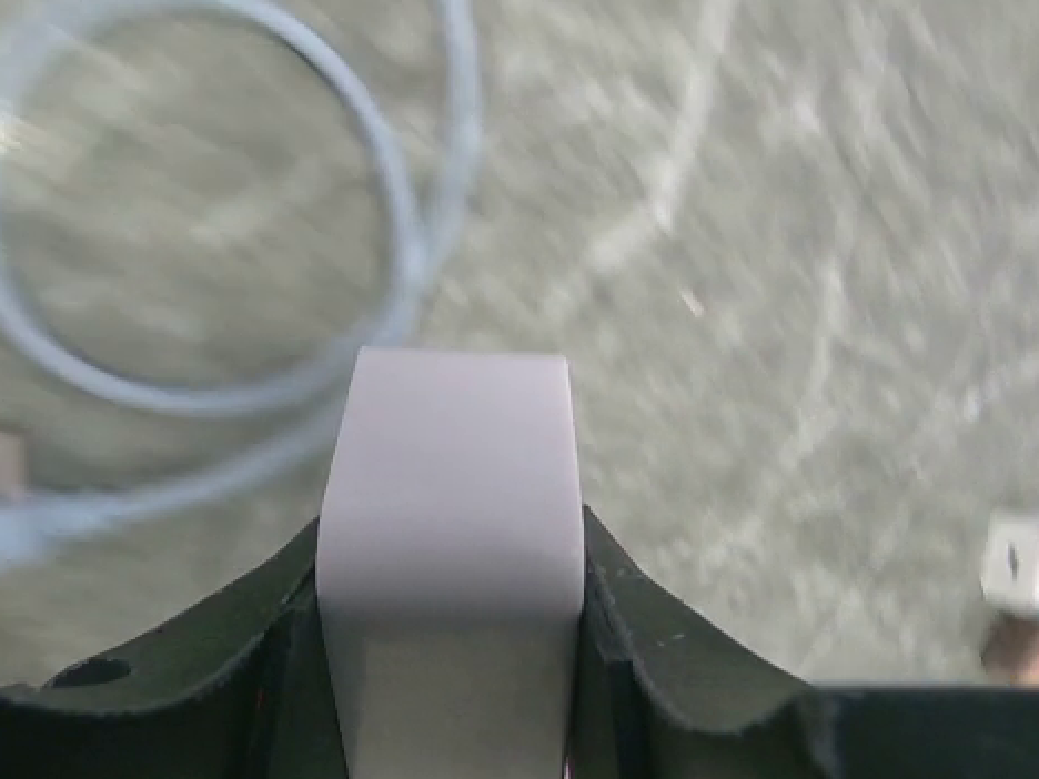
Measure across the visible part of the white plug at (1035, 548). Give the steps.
Physical size ≈ 6.1 cm
Edges: (1035, 513), (1035, 613)
Size in the image = 613 - 513 = 100 px
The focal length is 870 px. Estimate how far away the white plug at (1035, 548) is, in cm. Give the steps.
Distance = focal length · physical size / size in the image = 870 · 6.1 / 100 = 53.1 cm
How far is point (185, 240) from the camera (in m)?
0.25
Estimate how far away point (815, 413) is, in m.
0.42
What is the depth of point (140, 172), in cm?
24.0
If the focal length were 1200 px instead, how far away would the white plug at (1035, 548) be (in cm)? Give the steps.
Distance = focal length · physical size / size in the image = 1200 · 6.1 / 100 = 73.2 cm
